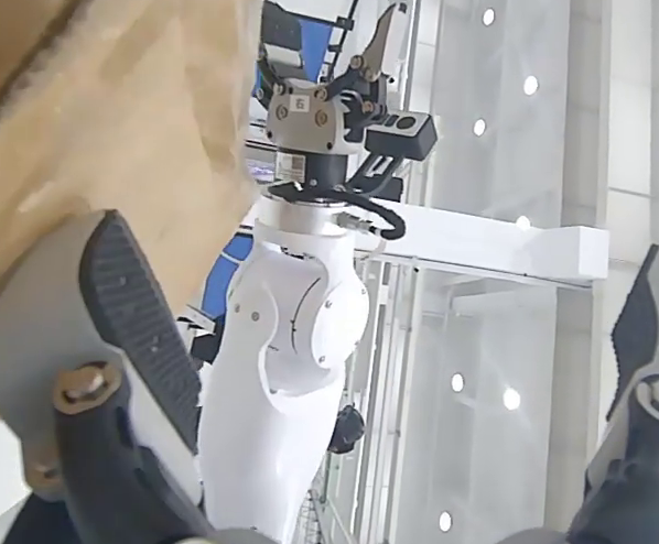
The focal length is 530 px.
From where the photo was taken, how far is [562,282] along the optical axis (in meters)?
5.131

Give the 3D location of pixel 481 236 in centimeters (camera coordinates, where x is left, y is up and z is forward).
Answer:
(-151.8, 35.5, 514.1)

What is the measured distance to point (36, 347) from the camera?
0.086 metres

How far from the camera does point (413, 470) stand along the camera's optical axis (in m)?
6.296

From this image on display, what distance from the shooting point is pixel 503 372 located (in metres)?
5.667

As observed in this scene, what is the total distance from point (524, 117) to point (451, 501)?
14.513ft

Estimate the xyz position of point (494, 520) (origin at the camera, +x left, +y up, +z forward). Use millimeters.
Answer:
(-1716, -2603, 5497)

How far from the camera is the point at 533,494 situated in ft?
16.949

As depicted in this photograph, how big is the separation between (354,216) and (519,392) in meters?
5.592

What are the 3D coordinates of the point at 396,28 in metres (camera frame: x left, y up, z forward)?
(-0.046, 0.171, 0.353)

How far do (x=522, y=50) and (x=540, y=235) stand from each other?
2.231 m

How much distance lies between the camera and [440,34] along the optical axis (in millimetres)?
6256

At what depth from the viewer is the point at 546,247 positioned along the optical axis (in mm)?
5116

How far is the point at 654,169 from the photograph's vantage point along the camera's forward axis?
4833 millimetres

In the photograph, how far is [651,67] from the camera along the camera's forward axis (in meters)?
4.814
